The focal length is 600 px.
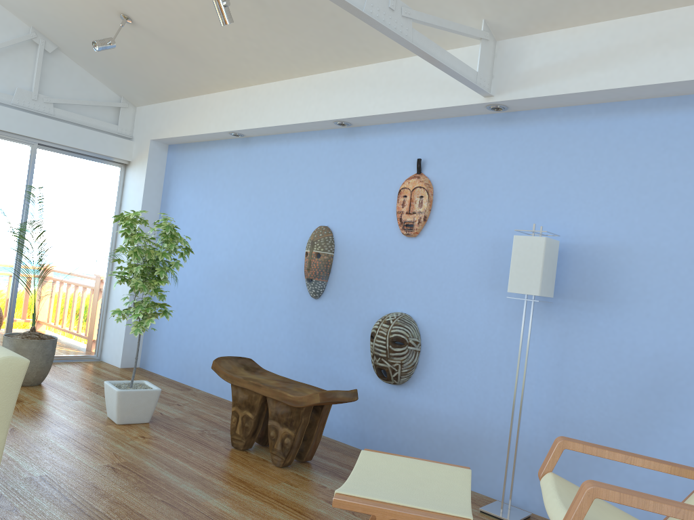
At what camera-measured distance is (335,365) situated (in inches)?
165

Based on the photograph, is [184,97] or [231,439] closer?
[231,439]

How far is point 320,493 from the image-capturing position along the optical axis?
3096mm

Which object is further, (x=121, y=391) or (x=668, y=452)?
(x=121, y=391)

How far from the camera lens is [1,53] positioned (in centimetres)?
511

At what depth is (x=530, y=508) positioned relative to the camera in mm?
3202

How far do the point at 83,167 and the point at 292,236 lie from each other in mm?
2470

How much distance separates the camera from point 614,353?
300 cm

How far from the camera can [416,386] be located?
3.75m

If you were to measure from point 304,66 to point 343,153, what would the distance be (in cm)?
68

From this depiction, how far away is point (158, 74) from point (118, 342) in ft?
8.30

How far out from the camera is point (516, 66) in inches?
130

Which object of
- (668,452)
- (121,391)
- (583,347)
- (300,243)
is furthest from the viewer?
(300,243)

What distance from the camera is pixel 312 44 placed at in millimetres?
4031

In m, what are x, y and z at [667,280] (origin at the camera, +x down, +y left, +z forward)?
(0.10, -1.53, 2.88)

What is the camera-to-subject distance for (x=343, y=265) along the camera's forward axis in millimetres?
4246

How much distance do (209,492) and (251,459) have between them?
23.1 inches

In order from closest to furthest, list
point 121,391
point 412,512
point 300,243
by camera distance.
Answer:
point 412,512
point 121,391
point 300,243

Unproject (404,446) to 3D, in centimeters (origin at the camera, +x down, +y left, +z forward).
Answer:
(117, -36, 376)

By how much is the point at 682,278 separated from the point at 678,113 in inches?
31.7

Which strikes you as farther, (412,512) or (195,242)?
(195,242)

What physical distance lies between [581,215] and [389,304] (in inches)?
52.7

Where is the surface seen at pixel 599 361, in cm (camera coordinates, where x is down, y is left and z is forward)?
(52, -128, 305)
